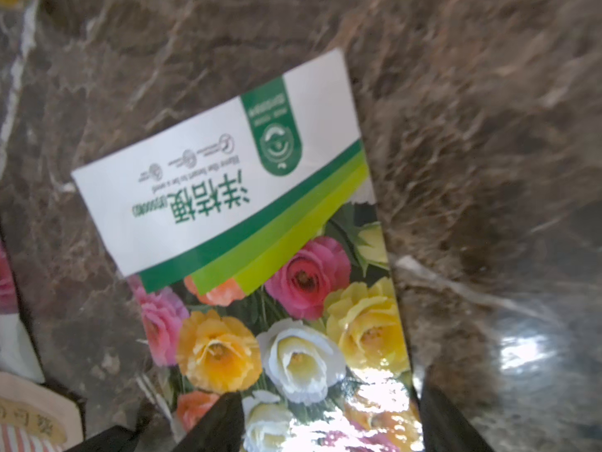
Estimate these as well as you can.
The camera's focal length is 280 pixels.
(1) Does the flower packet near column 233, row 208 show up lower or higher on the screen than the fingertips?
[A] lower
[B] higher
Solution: B
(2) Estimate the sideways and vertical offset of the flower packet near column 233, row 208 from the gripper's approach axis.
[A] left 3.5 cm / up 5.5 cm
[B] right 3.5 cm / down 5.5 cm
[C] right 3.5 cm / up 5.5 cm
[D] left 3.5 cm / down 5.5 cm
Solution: A
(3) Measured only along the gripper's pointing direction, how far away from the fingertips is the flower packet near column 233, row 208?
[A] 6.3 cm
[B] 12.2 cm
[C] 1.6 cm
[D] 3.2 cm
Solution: D
